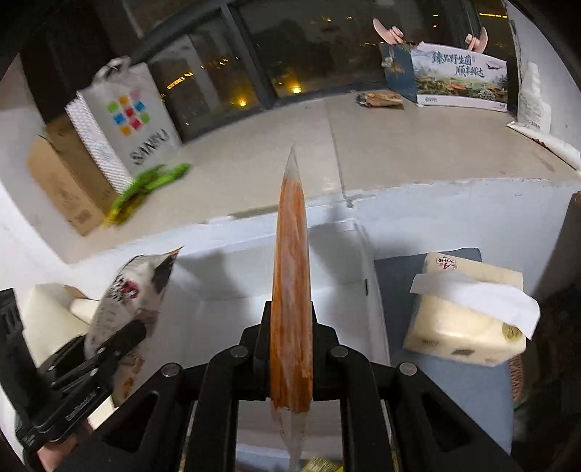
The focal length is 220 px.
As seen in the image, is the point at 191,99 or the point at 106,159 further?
the point at 191,99

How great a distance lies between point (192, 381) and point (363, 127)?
0.412m

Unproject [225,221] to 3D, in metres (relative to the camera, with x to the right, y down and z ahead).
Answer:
(-0.078, -0.039, 0.280)

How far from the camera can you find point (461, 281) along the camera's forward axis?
0.132 metres

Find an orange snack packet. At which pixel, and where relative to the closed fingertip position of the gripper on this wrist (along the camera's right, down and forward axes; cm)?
(292, 276), offset (0.1, -2.7, -4.4)

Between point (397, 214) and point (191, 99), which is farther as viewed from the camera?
point (191, 99)

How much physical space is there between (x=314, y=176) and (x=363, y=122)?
0.199 meters

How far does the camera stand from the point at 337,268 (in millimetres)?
269

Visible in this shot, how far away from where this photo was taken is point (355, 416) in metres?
0.045

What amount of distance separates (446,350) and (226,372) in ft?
0.691

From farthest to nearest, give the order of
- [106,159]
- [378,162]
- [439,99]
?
[106,159] > [439,99] > [378,162]

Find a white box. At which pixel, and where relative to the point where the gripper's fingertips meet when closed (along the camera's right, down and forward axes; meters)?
(225, 309), offset (-0.097, 0.055, 0.208)

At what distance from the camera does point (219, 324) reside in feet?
1.061

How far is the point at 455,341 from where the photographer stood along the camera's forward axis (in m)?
0.146

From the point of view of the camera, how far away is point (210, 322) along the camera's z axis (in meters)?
0.330

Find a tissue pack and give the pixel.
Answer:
[468, 312]

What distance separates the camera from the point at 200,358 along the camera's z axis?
0.292m

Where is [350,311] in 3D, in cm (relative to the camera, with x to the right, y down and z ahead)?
(8.2, 7.7, 27.1)

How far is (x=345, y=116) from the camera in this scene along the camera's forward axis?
0.392 metres

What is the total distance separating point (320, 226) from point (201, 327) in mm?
247
